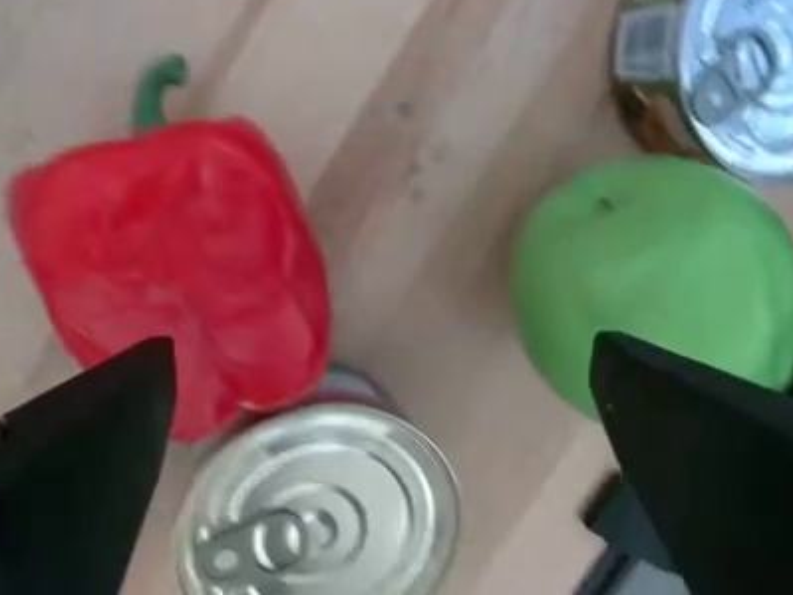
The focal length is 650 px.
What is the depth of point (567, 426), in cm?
24.6
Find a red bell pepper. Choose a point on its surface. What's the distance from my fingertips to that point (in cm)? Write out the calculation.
Where the fingertips would meet: at (382, 356), depth ≈ 11.0 cm
Red bell pepper: at (179, 267), depth ≈ 13.9 cm
Ahead = object depth - fingertip depth = 13.9 - 11.0 = 2.9 cm
Right of the fingertips ≈ -4.1 cm
Down from the fingertips ≈ -1.4 cm
Distance = √(ahead² + right² + down²) = √(2.9² + (-4.1)² + (-1.4)²) = 5.2 cm
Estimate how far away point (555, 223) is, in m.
0.189
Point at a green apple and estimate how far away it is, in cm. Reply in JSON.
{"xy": [658, 285], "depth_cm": 16.2}
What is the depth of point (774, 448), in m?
0.069
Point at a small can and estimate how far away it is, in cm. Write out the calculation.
Location: (318, 506)
Edges: (195, 481), (456, 481)
Size in the image = 456 - 195 = 261 px
Actual size ≈ 7.5 cm
Distance from the camera = focal length × actual size / size in the image = 650 × 7.5 / 261 = 18.7 cm
